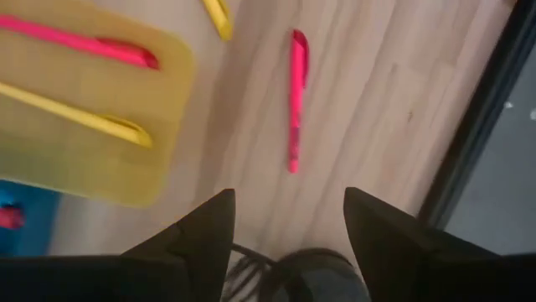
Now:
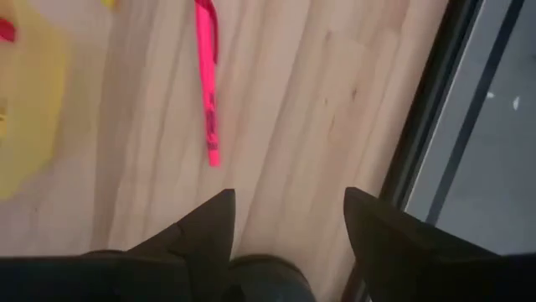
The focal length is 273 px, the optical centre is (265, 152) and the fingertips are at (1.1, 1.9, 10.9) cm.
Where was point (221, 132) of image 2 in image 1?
[301, 146]
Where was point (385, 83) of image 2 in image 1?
[436, 110]
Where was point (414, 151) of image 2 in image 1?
[460, 164]
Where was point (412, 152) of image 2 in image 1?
[457, 165]
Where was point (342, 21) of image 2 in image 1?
[406, 56]
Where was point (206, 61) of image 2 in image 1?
[296, 85]
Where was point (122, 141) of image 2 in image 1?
[222, 151]
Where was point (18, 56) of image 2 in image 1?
[160, 81]
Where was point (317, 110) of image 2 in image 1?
[377, 132]
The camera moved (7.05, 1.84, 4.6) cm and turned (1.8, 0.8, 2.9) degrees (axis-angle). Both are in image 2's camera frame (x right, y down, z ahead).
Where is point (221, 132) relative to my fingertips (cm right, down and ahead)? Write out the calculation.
Same point in image 1: (301, 146)
Lens distortion: small
With the camera's turn undone = (301, 146) rotated by (-1.8, -0.8, -2.9) degrees = (297, 153)
Parallax in x = 297 - 221 = 76 px
Pixels from centre = 297 - 265 = 32 px
Depth = (focal length * move right - pixels from centre * move ahead) / parallax = (273 * 7.05 - 32 * 4.6) / 76 = (1924.65 - 147.2) / 76 = 1777.45 / 76 = 23.4 cm
Right of the camera = (x - centre x) * depth / focal length = (221 - 265) * 23.4 / 273 = -3.8 cm
Down from the camera = (y - centre y) * depth / focal length = (132 - 152) * 23.4 / 273 = -1.7 cm
Offset = (right, down, depth) - fingertips = (-3.8, -1.7, 23.4) - (1.1, 1.9, 10.9) = (-4.9, -3.6, 12.5) cm
Would closing now pinch that exact spot? no
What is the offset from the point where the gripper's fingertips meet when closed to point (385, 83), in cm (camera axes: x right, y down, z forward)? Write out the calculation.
Same point in image 1: (436, 110)
Lens distortion: small
With the camera's turn undone = (436, 110) rotated by (-1.8, -0.8, -2.9) degrees = (428, 111)
Parallax in x = 428 - 385 = 43 px
Pixels from centre = 428 - 265 = 163 px
Depth = (focal length * move right - pixels from centre * move ahead) / parallax = (273 * 7.05 - 163 * 4.6) / 43 = (1924.65 - 749.8) / 43 = 1174.85 / 43 = 27.3 cm
Right of the camera ≈ 12.1 cm
Down from the camera ≈ -7.0 cm
Offset = (right, down, depth) - fingertips = (12.1, -7.0, 27.3) - (1.1, 1.9, 10.9) = (11.0, -8.9, 16.4) cm
Would closing now pinch that exact spot? no
